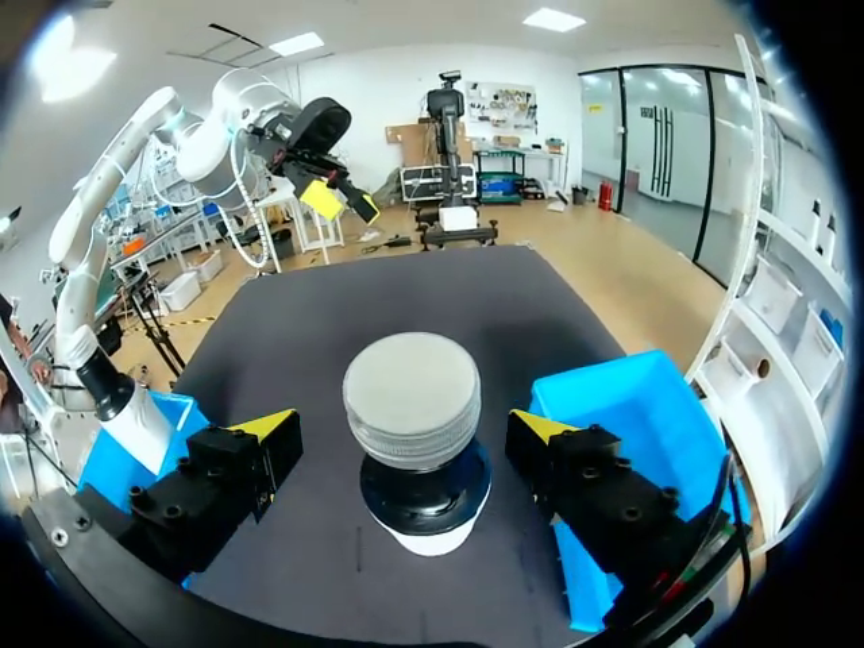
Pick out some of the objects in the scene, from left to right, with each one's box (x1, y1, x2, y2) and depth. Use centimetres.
white storage bin: [161, 271, 201, 312], 200.7 cm
white storage bin: [194, 250, 224, 282], 248.5 cm
cardboard box: [385, 122, 473, 167], 334.9 cm
tool pegboard: [466, 81, 537, 132], 324.5 cm
cardboard box: [494, 135, 521, 147], 350.1 cm
red fire extinguisher: [598, 181, 613, 211], 319.5 cm

